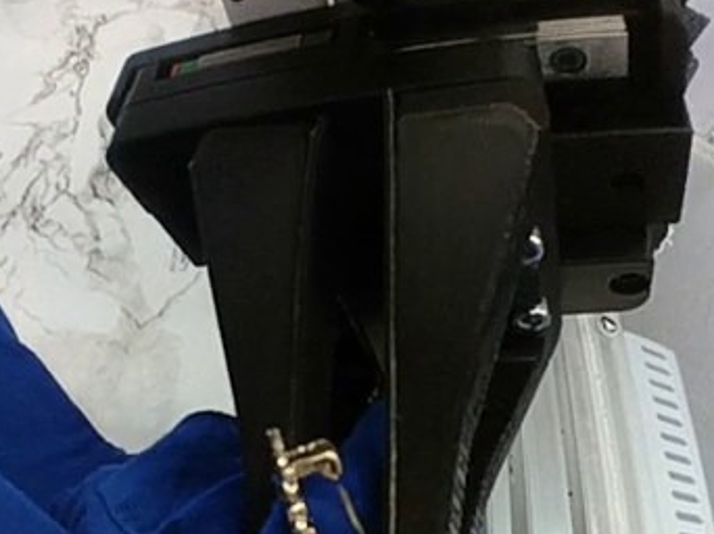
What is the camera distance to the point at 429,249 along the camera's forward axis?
92 millimetres

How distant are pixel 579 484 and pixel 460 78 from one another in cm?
22.2

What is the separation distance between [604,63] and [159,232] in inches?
8.40

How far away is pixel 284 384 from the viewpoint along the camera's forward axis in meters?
0.093

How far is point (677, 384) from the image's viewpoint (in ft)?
1.129

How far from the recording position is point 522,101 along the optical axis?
0.096 metres

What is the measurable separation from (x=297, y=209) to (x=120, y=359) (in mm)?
160

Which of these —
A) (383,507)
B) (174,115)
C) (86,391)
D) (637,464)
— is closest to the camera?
(383,507)

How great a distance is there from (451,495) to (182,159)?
6.9cm

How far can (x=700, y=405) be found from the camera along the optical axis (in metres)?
0.340

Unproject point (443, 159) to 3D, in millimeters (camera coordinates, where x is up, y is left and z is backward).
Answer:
(15, -12, -95)

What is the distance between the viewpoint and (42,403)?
8.15 inches

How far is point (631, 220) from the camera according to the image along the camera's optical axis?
0.421ft

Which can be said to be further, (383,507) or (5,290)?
(5,290)

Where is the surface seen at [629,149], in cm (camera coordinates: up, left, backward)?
(2.1, -4.6, -11.3)

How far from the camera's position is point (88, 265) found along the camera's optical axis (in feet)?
0.846

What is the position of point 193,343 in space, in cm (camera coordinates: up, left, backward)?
(-2.7, 6.0, -25.2)

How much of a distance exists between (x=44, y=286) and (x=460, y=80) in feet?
0.647

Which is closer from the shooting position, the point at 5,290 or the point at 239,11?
the point at 239,11

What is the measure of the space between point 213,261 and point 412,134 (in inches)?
1.32

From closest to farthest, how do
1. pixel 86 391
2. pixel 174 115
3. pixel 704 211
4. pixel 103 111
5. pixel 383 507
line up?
pixel 383 507 < pixel 174 115 < pixel 86 391 < pixel 103 111 < pixel 704 211

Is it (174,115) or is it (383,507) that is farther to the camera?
(174,115)

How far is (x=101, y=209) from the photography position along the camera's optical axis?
279 mm
